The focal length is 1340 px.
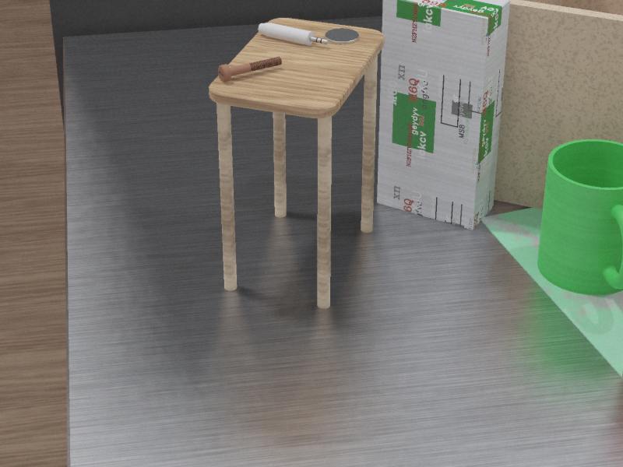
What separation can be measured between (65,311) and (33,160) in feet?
2.022

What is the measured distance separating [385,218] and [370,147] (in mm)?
80

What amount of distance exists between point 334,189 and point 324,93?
228 mm

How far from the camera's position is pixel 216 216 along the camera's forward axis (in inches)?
42.07

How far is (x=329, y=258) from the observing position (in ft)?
3.083

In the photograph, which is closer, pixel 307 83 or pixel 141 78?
pixel 307 83

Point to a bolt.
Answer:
(246, 68)

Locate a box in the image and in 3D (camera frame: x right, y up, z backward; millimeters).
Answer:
(441, 107), at (98, 96, -1011)

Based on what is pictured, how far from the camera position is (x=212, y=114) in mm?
1221

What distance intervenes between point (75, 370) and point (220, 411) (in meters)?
0.109

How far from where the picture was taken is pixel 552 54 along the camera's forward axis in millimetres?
1006

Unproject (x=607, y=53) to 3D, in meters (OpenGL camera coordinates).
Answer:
(0.219, 0.133, -0.988)

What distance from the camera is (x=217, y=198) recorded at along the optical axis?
1.093m

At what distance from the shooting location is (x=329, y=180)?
2.972 ft

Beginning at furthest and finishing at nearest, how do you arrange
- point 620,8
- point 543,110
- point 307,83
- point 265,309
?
point 620,8, point 543,110, point 265,309, point 307,83

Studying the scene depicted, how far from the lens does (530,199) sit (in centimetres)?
107.5

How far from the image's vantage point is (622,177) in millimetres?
992

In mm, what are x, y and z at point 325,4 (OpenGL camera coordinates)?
(15, 242, -1411)

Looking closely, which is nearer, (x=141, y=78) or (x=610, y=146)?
(x=610, y=146)
